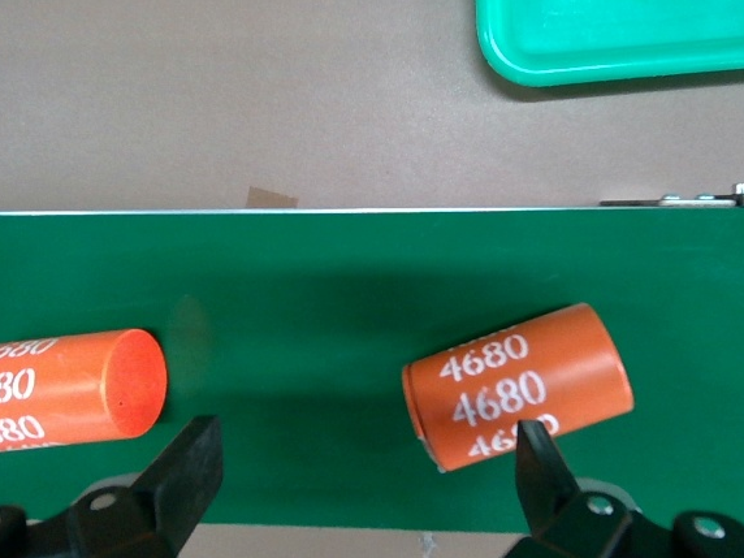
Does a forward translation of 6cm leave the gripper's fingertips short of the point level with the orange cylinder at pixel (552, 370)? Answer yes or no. No
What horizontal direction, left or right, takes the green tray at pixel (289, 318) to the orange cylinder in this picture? Right
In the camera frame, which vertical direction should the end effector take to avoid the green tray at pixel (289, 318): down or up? Down
